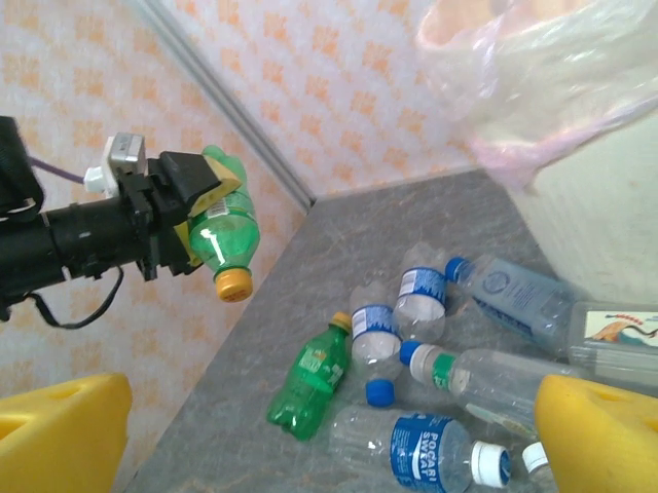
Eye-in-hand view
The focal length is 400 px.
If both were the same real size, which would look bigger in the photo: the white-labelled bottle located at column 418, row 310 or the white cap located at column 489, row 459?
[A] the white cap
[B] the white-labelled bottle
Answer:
A
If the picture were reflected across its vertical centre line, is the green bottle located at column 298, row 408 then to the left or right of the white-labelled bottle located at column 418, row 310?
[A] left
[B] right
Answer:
B
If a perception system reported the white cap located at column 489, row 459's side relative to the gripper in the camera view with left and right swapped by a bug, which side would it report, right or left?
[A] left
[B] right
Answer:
A
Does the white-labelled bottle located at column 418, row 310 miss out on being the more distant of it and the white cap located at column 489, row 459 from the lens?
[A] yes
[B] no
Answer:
B
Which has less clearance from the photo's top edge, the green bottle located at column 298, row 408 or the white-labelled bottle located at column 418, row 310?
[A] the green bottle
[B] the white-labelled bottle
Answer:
B
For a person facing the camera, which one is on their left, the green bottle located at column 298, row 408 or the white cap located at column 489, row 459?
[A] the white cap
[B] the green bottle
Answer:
A
